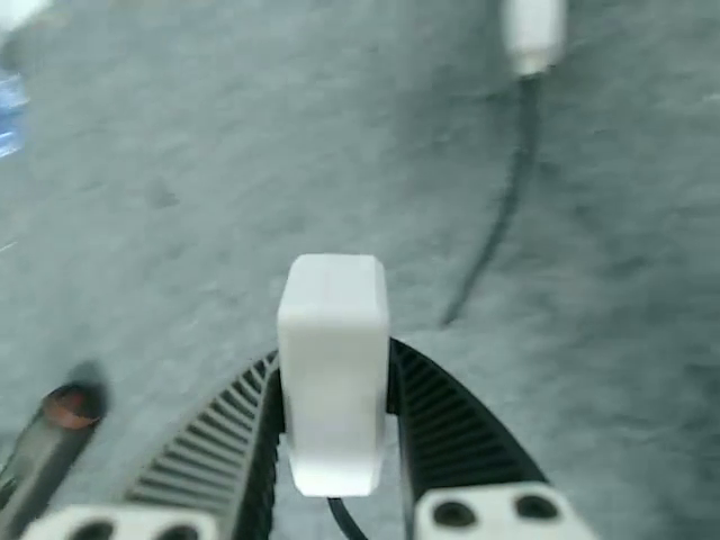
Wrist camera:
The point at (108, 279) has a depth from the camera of 0.326 m.
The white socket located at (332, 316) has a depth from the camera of 0.102 m.
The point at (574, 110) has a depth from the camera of 0.253 m.
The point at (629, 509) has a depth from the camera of 0.252 m.
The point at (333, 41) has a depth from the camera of 0.285 m.
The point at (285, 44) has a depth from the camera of 0.292 m.
